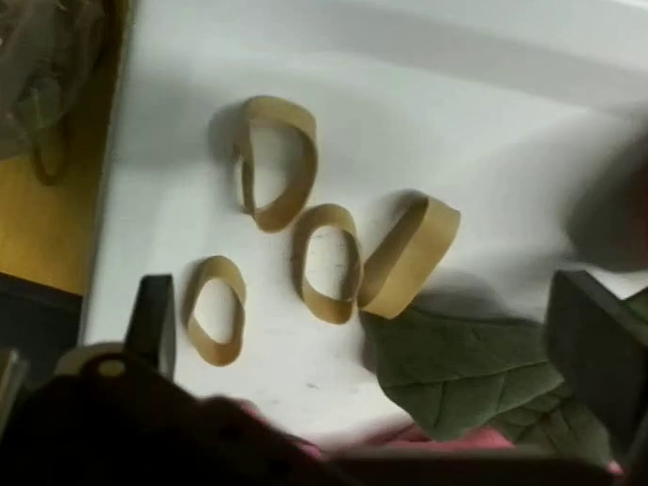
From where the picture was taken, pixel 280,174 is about 246 mm away.
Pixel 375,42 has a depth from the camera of 217 mm.
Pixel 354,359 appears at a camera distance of 305 mm.
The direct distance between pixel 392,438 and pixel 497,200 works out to 140 mm.
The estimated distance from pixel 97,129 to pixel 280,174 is 211 mm.
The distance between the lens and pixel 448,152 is 243 mm.
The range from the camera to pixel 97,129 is 411 mm.
